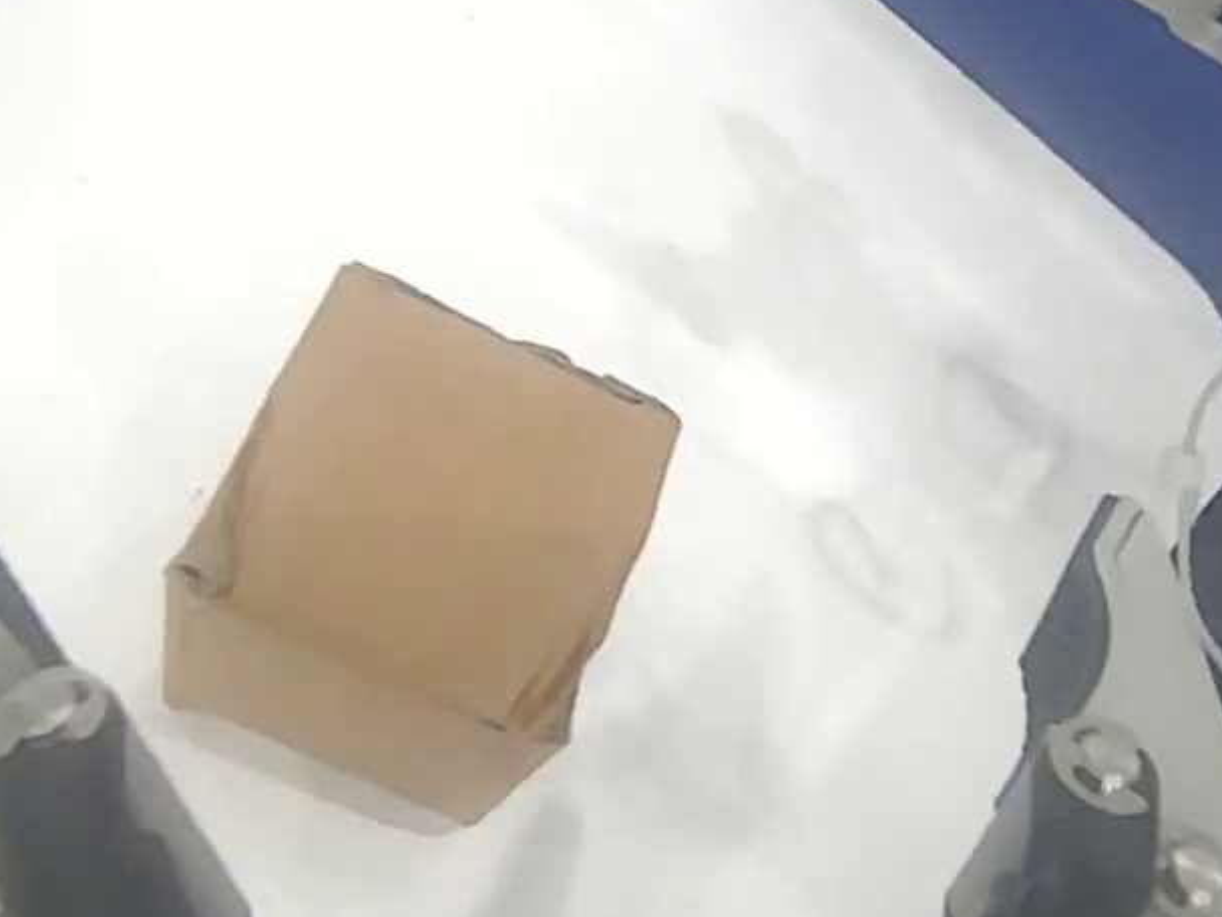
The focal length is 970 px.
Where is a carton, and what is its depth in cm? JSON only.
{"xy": [423, 545], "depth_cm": 17.8}
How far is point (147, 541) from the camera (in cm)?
24.6
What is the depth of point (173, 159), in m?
0.311
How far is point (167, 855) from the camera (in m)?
0.073
